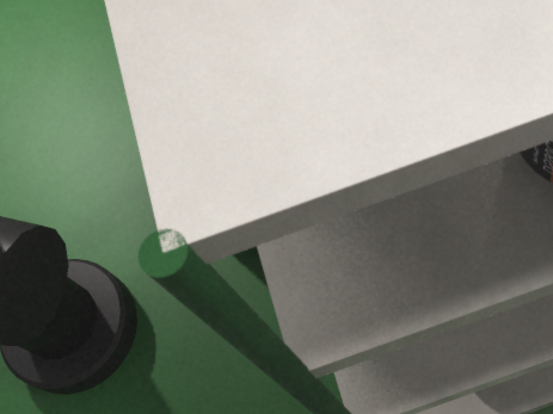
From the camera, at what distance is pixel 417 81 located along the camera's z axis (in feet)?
0.834

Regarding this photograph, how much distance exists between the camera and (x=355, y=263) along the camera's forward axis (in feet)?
1.375

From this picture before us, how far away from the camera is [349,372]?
0.572 m

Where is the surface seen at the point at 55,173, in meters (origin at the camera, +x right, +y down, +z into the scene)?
(-0.231, -0.035, 0.924)

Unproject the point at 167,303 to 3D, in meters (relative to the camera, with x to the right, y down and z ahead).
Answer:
(-0.103, 0.093, 0.834)

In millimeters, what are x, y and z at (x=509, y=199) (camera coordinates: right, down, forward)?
(115, -4, 412)

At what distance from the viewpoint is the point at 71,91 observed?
0.963m

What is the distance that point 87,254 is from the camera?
876 millimetres

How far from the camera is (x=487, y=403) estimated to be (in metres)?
0.706

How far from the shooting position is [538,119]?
241 mm

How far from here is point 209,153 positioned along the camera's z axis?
0.858 ft

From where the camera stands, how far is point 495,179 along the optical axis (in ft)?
1.372
